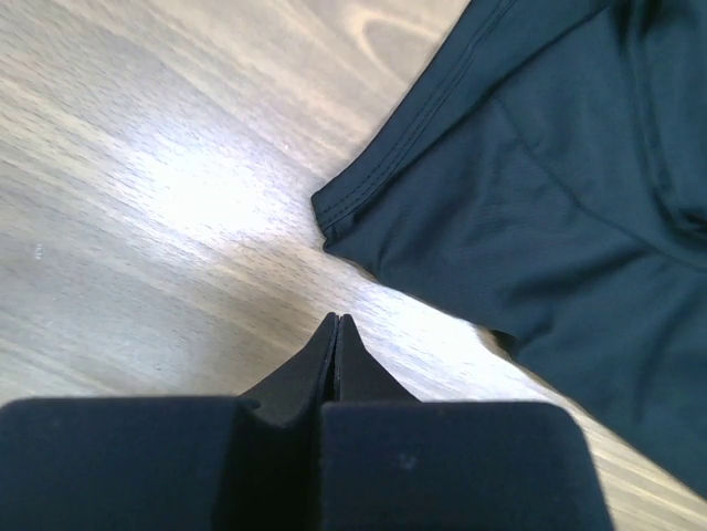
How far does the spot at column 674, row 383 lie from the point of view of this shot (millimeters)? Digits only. 220
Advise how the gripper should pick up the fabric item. Pinch the hemmed corner gently, then lift.
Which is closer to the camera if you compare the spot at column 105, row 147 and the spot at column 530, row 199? spot at column 105, row 147
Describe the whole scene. A dark piece of fabric, probably a garment, lies loosely on a wooden surface, with a stitched hem along one edge. The dark jaws of a gripper come in from the bottom of the view, with their tips close together. A bright patch of glare shines on the wood to the left of the fabric.
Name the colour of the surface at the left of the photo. Light brown
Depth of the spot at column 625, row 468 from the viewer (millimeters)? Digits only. 216
